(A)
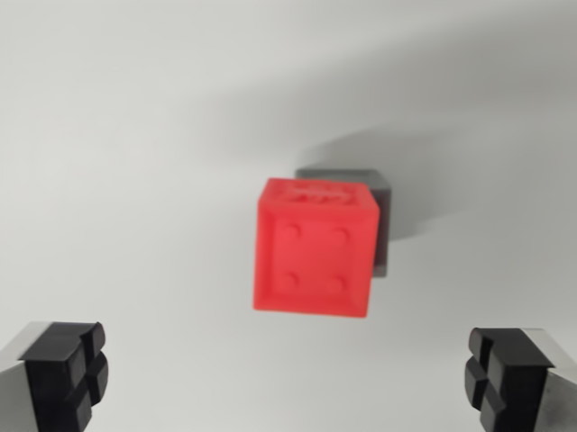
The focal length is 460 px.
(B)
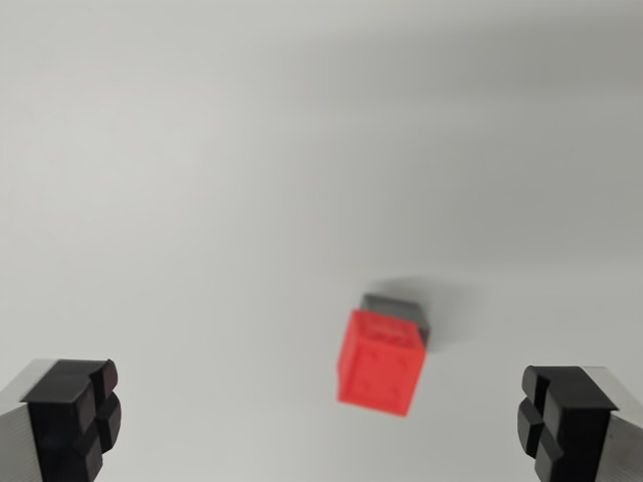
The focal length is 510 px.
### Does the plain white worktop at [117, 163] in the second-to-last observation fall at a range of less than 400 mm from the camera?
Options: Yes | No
Yes

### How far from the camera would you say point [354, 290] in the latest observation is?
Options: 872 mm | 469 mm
469 mm

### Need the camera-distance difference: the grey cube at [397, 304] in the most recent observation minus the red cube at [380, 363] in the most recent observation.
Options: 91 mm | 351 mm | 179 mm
91 mm

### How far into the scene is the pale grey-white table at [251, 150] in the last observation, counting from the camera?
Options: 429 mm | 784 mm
429 mm

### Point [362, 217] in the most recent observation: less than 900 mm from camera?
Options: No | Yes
Yes

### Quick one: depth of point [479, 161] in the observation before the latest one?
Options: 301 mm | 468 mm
301 mm

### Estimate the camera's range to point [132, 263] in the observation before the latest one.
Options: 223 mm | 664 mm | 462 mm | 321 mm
321 mm

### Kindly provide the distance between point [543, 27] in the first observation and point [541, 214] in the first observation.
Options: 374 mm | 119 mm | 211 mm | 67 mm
119 mm

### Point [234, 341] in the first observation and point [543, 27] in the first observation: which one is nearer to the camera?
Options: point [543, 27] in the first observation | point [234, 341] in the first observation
point [543, 27] in the first observation

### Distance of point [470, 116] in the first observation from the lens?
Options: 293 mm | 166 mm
293 mm

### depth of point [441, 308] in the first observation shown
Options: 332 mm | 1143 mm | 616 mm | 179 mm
332 mm

